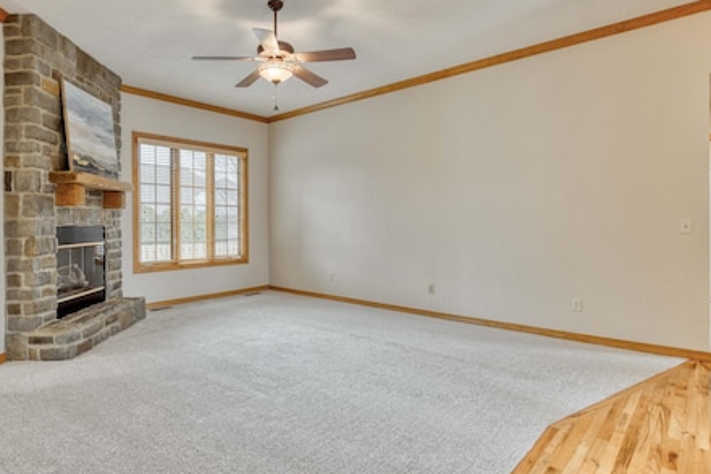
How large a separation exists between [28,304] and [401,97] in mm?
4760

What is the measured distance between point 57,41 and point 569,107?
16.5 ft

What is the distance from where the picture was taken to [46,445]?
2288 millimetres

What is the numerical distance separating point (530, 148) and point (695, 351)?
228cm

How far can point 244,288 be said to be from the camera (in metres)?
7.25

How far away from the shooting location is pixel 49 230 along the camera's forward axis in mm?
3870

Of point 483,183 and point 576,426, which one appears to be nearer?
point 576,426

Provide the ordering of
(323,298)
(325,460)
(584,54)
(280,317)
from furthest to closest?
(323,298), (280,317), (584,54), (325,460)

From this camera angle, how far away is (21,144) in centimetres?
361

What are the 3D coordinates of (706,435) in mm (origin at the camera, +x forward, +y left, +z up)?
(2739, -1926, -1097)

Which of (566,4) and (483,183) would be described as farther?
(483,183)

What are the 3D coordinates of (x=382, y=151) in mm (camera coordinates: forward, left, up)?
(6122, -329, 1174)

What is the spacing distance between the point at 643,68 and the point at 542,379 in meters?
2.90

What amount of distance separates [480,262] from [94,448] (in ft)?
13.7

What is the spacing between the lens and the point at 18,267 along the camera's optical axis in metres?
3.65

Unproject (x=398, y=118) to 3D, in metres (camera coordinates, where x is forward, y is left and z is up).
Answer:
(5.94, -0.53, 1.56)

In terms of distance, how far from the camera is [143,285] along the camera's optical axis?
5.77 m

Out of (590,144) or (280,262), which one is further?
(280,262)

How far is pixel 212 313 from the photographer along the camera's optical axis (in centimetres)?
563

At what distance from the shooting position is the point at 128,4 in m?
3.45

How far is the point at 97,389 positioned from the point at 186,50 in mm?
3339

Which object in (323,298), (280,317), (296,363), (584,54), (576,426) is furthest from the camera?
(323,298)

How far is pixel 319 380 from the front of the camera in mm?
3380
